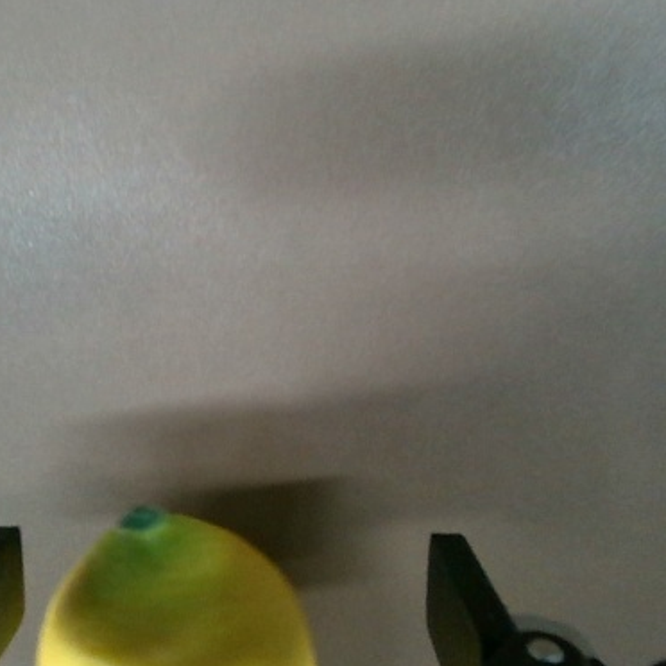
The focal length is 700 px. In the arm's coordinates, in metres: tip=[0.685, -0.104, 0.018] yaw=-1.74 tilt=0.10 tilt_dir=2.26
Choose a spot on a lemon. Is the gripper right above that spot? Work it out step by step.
Lemon: at (179, 629)
Spot straight below the gripper: (227, 567)
Offset right in the image: about -0.003 m
Offset up in the image: about 0.011 m (as if seen from straight overhead; perspective puts the point's pixel below the landing spot)
Image right, in the arm's axes = (cos(yaw), sin(yaw)) = (cos(-1.74), sin(-1.74)) = (-0.168, -0.986)
Image up, in the arm's axes = (-sin(yaw), cos(yaw)) = (0.986, -0.168)
Move = offset right * image right + offset up * image up = -0.003 * (-0.168, -0.986) + 0.011 * (0.986, -0.168) = (0.011, 0.001) m
Goal = tip + move = (0.685, -0.104) + (0.011, 0.001) = (0.696, -0.103) m
Length of the move = sqrt(0.011^2 + 0.001^2) = 0.011 m
Lined up (within 0.02 m)? 0.011 < 0.02, so yes
